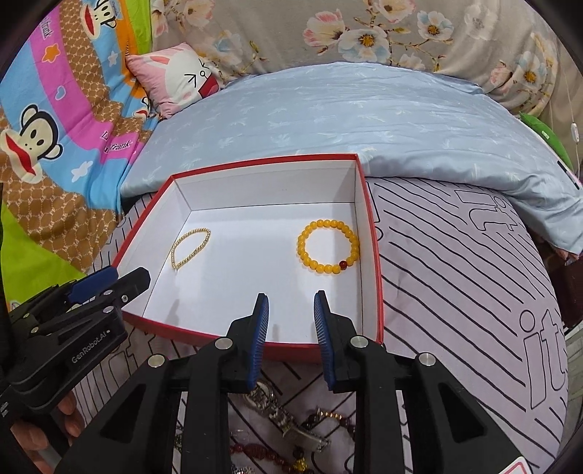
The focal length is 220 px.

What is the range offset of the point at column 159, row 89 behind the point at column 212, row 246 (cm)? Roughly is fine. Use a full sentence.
Taking the point at column 212, row 246 as the reference, the point at column 159, row 89 is farther away by 33 cm.
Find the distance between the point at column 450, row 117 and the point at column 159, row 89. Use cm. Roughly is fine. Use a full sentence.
The real-world distance between the point at column 450, row 117 and the point at column 159, row 89 is approximately 93 cm.
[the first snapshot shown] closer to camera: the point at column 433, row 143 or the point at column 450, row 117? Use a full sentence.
In the depth comparison of the point at column 433, row 143 and the point at column 450, row 117, the closer one is the point at column 433, row 143.
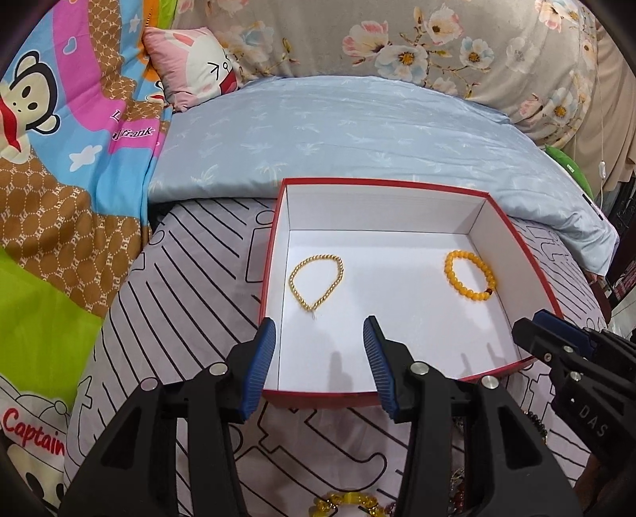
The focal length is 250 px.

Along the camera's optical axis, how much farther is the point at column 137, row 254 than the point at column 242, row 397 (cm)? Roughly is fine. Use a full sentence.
The distance from the camera to the point at column 137, row 254 exceeds that to the point at column 242, row 397 by 19 cm.
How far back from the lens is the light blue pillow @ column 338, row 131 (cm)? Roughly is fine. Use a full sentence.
The camera depth at the light blue pillow @ column 338, row 131 is 39 cm.
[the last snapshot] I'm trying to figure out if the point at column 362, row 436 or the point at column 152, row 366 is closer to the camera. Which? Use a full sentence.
Of the point at column 362, row 436 and the point at column 152, row 366, the one in front from the camera's view is the point at column 362, row 436.
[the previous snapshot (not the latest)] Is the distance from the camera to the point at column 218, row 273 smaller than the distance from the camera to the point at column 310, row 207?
Yes.
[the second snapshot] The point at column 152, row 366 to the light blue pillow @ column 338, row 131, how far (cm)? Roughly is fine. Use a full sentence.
The distance from the point at column 152, row 366 to the light blue pillow @ column 338, row 131 is 43 cm.
